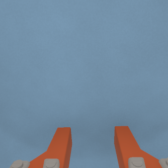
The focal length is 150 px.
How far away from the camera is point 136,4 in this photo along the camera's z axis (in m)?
0.076

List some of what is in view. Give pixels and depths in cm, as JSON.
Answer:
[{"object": "plate", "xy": [86, 80], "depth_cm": 9.1}]

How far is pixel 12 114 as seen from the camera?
10.4cm

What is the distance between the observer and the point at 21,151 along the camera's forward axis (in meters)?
0.112

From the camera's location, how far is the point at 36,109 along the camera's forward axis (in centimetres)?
10.1

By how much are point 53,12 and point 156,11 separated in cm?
5.3

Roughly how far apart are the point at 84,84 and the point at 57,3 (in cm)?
4.6

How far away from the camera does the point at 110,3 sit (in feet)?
0.252

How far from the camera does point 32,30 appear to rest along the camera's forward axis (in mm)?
84

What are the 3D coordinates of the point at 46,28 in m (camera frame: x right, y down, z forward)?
(-0.020, -0.030, 0.083)

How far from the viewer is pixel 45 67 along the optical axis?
0.090 metres

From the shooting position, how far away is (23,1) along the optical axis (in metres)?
0.079

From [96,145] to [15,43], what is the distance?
8.6 cm

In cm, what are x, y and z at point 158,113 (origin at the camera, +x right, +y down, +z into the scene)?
(4.9, 1.9, 9.6)

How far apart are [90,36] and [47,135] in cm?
7.4
